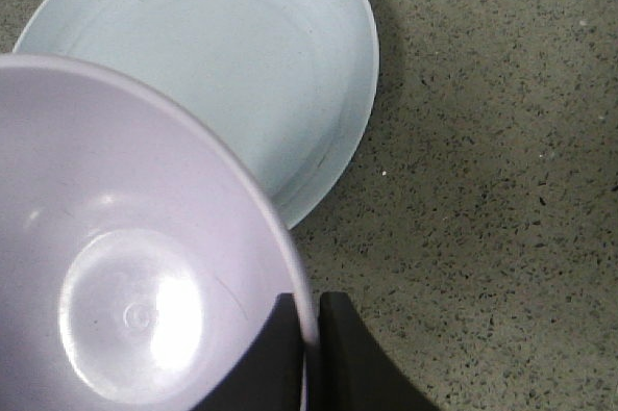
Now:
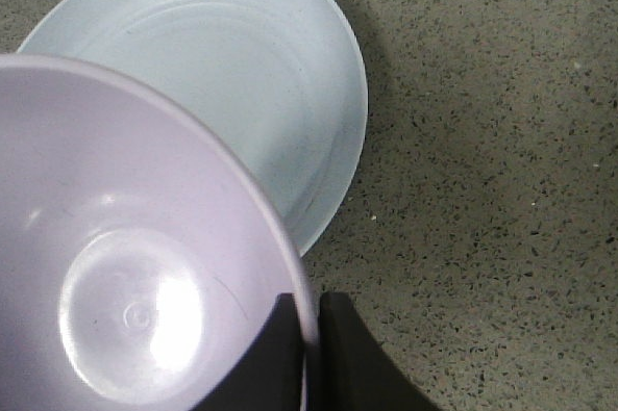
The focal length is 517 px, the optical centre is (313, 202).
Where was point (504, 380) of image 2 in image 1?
[514, 324]
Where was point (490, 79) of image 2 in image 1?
[497, 38]
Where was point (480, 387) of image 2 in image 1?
[491, 332]
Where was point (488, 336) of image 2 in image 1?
[497, 283]
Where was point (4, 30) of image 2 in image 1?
[16, 2]
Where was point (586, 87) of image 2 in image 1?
[591, 44]
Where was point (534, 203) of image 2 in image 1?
[541, 155]
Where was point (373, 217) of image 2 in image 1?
[383, 173]
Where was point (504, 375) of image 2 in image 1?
[514, 319]
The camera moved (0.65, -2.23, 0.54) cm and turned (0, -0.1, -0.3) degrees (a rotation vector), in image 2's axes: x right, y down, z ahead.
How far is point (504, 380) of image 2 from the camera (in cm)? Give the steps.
Same point in image 1: (514, 324)
Lens distortion: small
With the camera's turn undone = (514, 324) rotated by (0, 0.1, 0.3) degrees = (514, 325)
Shift in y = 325 − 380 = -55 px
Pixels from centre = 325 − 202 = 123 px
Depth = (focal length × move down − pixels from centre × move ahead) ÷ shift = (517 × (-2.23) − 123 × 0.54) ÷ (-55) = (-1152.91 − 66.42) ÷ (-55) = -1219.33 ÷ (-55) = 22.2 cm
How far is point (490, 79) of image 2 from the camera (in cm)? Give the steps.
Same point in image 1: (497, 38)
Lens distortion: small
With the camera's turn undone = (497, 38) rotated by (0, 0.1, 0.3) degrees = (499, 39)
Shift in y = 39 − 79 = -40 px
Pixels from centre = 39 − 202 = -163 px
Depth = (focal length × move down − pixels from centre × move ahead) ÷ shift = (517 × (-2.23) − (-163) × 0.54) ÷ (-40) = (-1152.91 − (-88.02)) ÷ (-40) = -1064.89 ÷ (-40) = 26.6 cm
